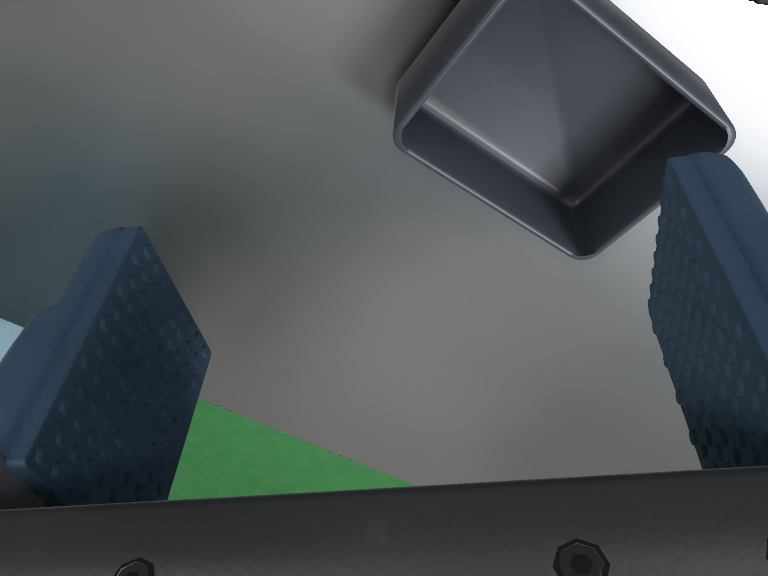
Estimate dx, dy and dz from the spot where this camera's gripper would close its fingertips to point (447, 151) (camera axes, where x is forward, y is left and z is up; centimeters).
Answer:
(17.2, -2.5, 5.9)

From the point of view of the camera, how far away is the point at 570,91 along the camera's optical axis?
30.5 centimetres

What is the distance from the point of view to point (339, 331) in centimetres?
43.2

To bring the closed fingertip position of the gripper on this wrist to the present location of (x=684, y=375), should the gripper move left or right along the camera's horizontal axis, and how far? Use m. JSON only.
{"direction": "right", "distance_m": 0.048}

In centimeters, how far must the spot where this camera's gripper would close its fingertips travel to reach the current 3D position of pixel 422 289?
27.1

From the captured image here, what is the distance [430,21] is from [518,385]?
264 mm

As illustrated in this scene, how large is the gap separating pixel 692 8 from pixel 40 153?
12.67 inches

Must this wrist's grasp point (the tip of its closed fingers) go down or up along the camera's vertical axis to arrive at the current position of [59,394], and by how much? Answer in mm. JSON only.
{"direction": "down", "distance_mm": 19}

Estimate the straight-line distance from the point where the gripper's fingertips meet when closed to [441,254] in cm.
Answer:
25.3

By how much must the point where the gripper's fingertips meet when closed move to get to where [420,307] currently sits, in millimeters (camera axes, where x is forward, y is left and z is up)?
(282, -19, -16)

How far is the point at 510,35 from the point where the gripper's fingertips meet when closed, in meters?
0.197

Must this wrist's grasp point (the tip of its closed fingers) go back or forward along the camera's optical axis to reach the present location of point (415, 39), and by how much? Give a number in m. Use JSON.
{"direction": "forward", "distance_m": 0.164}

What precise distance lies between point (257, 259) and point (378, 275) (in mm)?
72

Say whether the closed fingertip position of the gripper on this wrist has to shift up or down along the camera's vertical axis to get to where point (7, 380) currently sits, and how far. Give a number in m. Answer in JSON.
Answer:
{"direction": "down", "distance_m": 0.018}

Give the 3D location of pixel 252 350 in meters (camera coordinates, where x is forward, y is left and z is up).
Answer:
(0.449, 0.089, -0.042)

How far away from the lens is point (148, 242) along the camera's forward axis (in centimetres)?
12.8

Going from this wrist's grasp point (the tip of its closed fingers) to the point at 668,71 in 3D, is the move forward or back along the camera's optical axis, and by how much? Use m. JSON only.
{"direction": "forward", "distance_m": 0.123}

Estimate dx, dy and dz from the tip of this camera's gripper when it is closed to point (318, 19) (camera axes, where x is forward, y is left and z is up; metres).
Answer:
(0.160, 0.033, 0.115)

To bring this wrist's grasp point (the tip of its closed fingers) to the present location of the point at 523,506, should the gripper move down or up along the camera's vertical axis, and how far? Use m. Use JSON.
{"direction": "down", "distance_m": 0.025}

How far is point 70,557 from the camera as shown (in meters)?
0.069
